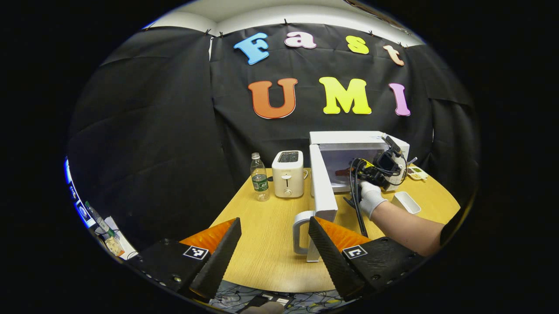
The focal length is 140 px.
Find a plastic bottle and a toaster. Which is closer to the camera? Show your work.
Plastic bottle: at (259, 175), depth ≈ 50.4 cm
Toaster: at (288, 160), depth ≈ 56.0 cm
Depths: 50.4 < 56.0
Closer: plastic bottle
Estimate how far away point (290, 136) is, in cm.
85.3
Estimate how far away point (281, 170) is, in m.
0.508
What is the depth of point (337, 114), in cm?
79.7
